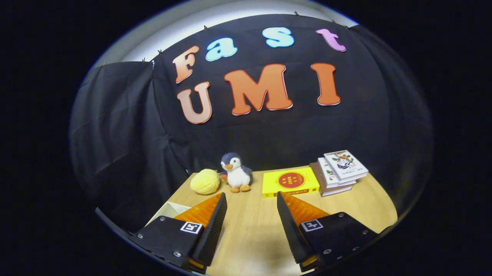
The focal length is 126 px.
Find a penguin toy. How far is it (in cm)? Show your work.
Pixel: (236, 172)
Edge pixels: (226, 175), (249, 168)
Apparent size = √((249 - 226)² + (175 - 168)²) = 24 px
True size ≈ 11.6 cm
Depth = focal length × true size / apparent size = 126 × 11.6 / 24 = 60.9 cm
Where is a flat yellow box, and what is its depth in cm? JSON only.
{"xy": [290, 180], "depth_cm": 52.4}
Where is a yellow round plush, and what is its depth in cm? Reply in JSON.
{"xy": [206, 182], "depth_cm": 56.7}
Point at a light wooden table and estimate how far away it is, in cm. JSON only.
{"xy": [249, 230], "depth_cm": 34.2}
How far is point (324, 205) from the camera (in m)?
0.38
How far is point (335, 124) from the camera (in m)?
0.62
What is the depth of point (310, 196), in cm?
44.0
